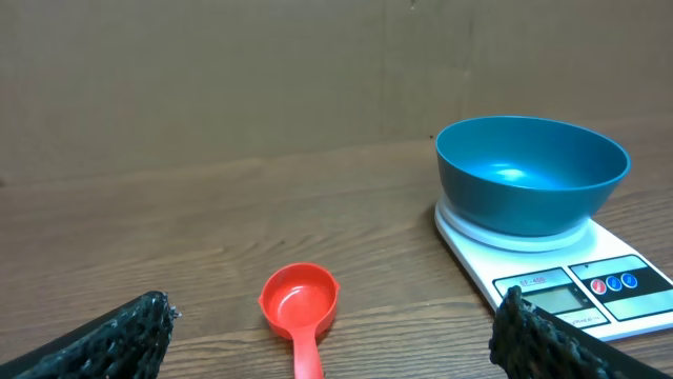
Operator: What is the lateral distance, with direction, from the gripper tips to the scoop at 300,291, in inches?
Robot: My estimate is 1.3 in left.
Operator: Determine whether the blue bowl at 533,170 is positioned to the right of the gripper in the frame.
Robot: yes
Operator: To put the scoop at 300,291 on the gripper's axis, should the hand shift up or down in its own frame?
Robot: Move the gripper down.
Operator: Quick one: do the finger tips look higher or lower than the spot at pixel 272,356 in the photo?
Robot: In the photo, the finger tips appear higher than the spot at pixel 272,356.
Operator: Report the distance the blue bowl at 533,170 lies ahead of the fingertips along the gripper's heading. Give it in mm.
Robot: That'd be 298 mm.
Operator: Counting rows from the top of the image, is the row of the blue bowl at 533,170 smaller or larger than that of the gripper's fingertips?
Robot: The row number is smaller for the blue bowl at 533,170.
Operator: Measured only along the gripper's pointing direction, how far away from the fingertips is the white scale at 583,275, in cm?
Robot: I'd say 16.1 cm.
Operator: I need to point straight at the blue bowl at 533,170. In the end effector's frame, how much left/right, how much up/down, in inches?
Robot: You'd move 9.1 in right and 3.2 in down.
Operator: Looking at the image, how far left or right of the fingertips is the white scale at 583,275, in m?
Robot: Best guess: 0.214 m right.
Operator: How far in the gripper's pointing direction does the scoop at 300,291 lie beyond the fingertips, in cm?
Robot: Roughly 17.0 cm ahead of the tips.
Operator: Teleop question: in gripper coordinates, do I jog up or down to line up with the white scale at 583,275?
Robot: You'd move down.
